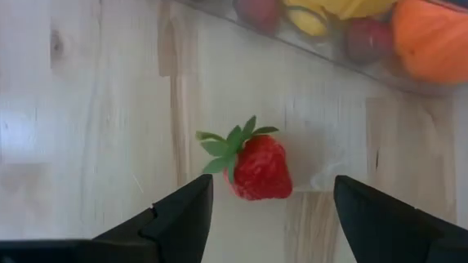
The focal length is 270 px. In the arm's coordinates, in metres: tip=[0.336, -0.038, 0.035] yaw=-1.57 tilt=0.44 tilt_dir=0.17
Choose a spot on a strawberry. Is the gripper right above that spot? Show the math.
Strawberry: at (259, 167)
Where the gripper would land: (274, 183)
Gap right in the image: about -0.007 m
Gap up in the image: about 0.007 m
Image right, in the arm's axes = (cos(yaw), sin(yaw)) = (cos(-1.57), sin(-1.57)) = (0.001, -1.000)
Image up, in the arm's axes = (-sin(yaw), cos(yaw)) = (1.000, 0.001)
Move = gap right * image right + gap up * image up = -0.007 * (0.001, -1.000) + 0.007 * (1.000, 0.001) = (0.007, 0.007) m
New position = tip + move = (0.336, -0.038) + (0.007, 0.007) = (0.343, -0.031) m
Distance to move = sqrt(0.007^2 + 0.007^2) = 0.010 m
Lined up (within 0.02 m)? 0.010 < 0.02, so yes
